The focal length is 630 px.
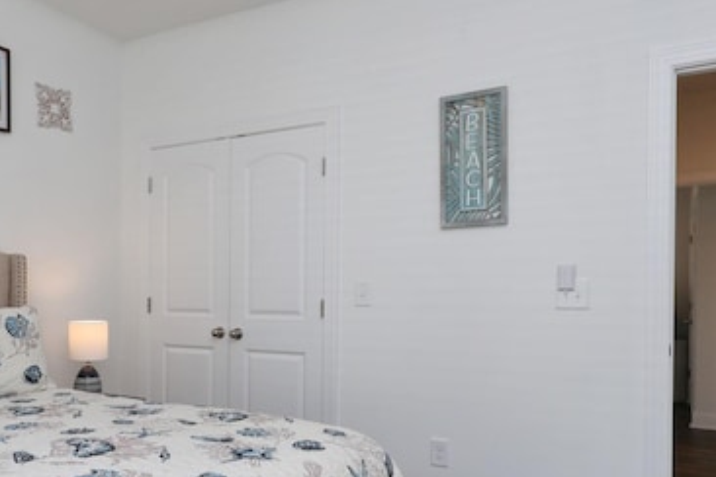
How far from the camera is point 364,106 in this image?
3.15m

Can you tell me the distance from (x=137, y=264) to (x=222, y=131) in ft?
3.18

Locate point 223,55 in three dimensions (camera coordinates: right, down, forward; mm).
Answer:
(-755, -1004, 3545)

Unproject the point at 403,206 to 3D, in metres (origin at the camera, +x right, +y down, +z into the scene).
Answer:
(0.21, -0.14, 3.03)

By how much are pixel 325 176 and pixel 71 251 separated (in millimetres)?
1516

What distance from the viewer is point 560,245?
2.72m

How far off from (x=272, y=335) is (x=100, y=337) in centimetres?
90

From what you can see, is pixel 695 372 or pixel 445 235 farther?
pixel 695 372

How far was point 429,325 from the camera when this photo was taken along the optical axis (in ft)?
9.58

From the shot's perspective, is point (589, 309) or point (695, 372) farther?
point (695, 372)

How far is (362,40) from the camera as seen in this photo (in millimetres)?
3190

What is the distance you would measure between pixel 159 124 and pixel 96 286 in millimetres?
1032

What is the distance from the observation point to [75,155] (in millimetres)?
3507

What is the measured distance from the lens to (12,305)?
2.92 m

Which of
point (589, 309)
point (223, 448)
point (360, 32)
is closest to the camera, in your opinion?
point (223, 448)

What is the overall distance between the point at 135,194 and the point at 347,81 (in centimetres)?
150

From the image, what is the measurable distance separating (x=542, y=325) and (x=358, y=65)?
59.6 inches

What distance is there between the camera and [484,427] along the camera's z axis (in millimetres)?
2782

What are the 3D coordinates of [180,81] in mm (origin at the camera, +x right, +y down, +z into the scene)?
(-1039, -907, 3676)

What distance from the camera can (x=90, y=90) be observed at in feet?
12.0

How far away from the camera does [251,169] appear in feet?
11.2

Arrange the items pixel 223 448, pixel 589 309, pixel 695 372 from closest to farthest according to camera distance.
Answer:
pixel 223 448
pixel 589 309
pixel 695 372
